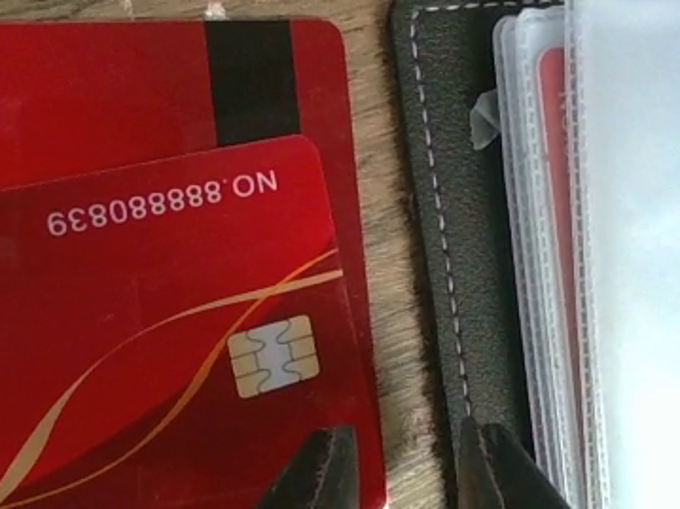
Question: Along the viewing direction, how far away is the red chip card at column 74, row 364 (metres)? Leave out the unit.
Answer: 0.089

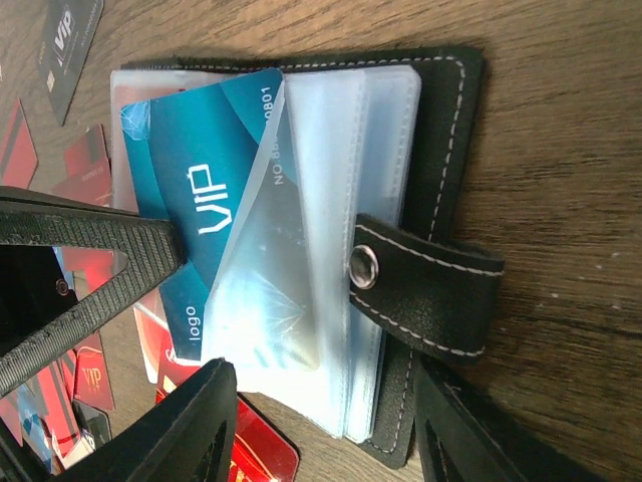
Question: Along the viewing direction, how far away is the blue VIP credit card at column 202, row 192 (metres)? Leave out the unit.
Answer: 0.117

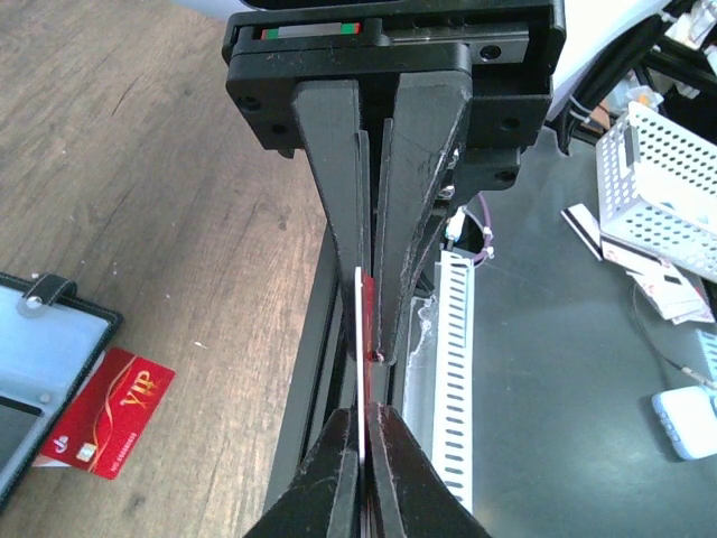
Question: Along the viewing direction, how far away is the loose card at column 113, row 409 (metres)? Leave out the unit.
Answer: 0.324

